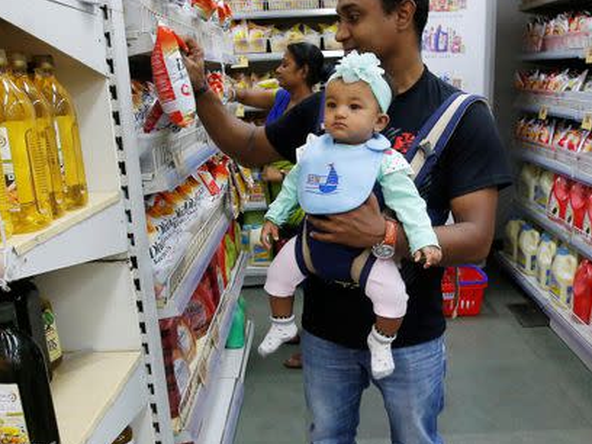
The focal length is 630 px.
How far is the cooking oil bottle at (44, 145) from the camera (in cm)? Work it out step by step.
Endpoints: (21, 54), (62, 215)
Actual span ≈ 33.7 cm
Apparent span = √((62 − 21)² + (215 − 54)²) = 166 px
Distance = focal length × actual span ÷ apparent span = 630 × 33.7 ÷ 166 = 127.9 cm
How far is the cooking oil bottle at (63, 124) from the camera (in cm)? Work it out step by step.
Endpoints: (46, 55), (78, 208)
Actual span ≈ 34.5 cm
Apparent span = √((78 − 46)² + (208 − 55)²) = 156 px
Distance = focal length × actual span ÷ apparent span = 630 × 34.5 ÷ 156 = 139.3 cm
